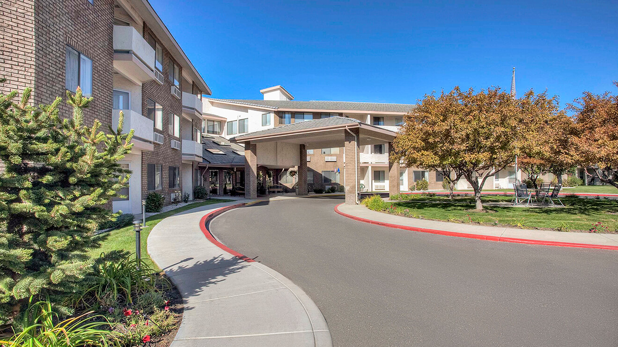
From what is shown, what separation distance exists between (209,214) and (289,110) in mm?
23443

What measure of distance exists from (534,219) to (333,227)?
792 centimetres

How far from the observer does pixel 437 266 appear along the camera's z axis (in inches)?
263

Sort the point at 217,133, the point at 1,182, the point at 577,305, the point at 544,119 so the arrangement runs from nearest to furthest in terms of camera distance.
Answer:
the point at 1,182
the point at 577,305
the point at 544,119
the point at 217,133

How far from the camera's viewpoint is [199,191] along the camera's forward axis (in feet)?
79.6

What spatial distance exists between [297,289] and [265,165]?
23.7 meters

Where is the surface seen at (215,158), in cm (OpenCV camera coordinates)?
(-837, -132, 2830)

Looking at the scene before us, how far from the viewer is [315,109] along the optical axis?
121 feet

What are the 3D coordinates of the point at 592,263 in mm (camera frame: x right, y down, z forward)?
(6065, 1941, 6770)

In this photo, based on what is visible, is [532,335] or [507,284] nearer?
[532,335]

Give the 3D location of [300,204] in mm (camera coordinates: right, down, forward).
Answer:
(-558, 2119, 21500)

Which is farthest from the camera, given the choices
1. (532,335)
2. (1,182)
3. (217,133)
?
(217,133)

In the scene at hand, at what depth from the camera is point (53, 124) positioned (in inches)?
138

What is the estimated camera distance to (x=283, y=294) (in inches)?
195

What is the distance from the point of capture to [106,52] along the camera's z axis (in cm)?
1202

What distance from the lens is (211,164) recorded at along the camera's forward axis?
27.0 metres

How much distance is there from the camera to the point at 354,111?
1462 inches

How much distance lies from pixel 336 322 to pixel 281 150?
82.1 feet

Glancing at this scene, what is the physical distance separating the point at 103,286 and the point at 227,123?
35990 millimetres

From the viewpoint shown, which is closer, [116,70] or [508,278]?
[508,278]

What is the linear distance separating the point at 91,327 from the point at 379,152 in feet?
120

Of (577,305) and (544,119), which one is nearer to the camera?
(577,305)

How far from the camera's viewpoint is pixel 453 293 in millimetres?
5137
